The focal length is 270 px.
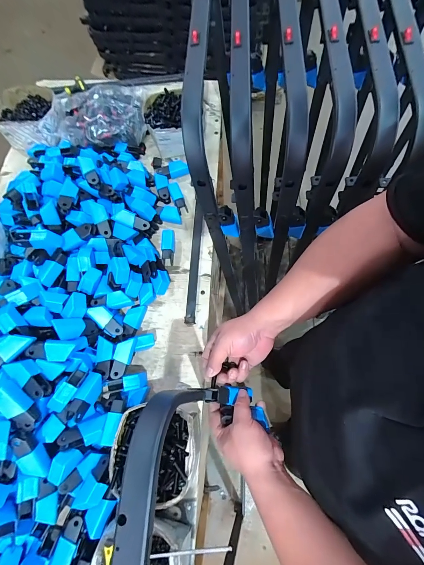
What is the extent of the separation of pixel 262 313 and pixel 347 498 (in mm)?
239

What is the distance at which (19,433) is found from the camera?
451 mm

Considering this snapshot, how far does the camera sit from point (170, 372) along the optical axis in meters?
0.573

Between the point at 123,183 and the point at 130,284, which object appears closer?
the point at 130,284

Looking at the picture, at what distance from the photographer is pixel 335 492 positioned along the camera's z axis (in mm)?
253

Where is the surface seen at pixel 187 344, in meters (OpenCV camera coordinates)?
(-0.054, 0.139, 0.595)

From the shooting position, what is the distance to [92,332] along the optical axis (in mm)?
553

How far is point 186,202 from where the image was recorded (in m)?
0.741

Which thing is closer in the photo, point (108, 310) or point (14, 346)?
point (14, 346)

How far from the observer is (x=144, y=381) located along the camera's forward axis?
0.557 metres

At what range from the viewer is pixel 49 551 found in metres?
0.458

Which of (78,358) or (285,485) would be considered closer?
(285,485)

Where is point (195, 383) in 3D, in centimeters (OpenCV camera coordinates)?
(-3.4, 21.5, 56.3)

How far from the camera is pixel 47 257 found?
620 mm

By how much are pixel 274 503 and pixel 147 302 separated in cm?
43.8

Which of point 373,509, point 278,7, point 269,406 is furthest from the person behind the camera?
point 269,406

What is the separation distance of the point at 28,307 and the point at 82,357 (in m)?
0.153

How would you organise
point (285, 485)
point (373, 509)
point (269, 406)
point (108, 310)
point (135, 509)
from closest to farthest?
point (373, 509) < point (135, 509) < point (285, 485) < point (108, 310) < point (269, 406)

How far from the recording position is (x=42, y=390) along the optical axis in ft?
1.560

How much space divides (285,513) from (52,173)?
0.785 metres

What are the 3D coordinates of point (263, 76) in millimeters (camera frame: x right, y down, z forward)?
(143, -570, 780)

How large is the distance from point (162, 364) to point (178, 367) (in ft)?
0.120

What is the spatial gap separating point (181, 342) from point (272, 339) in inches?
9.28
